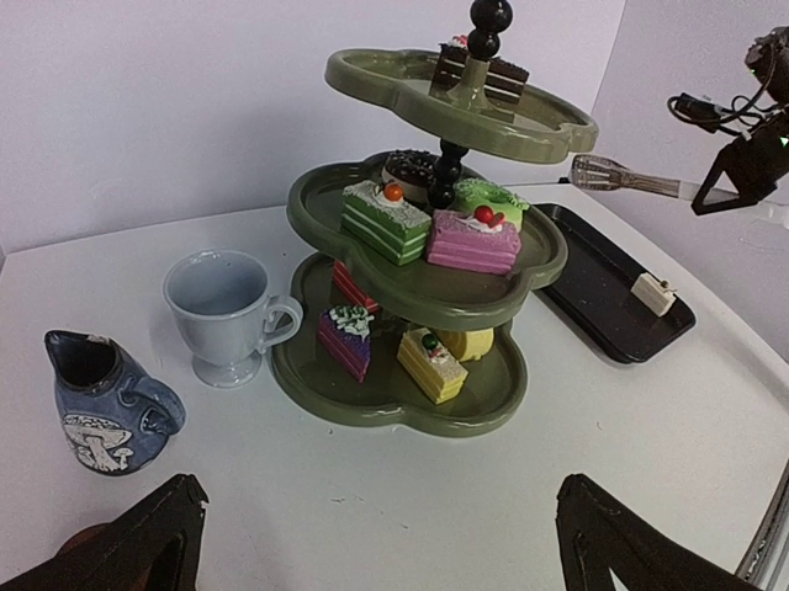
### Hey, is the hand aimed at the red cherry @ 483,214 to within about 5.1 cm?
no

### Looking down the gripper's axis, how far ahead of the tips is the red cherry @ 483,214? A rough figure will do.
About 23 cm along the axis.

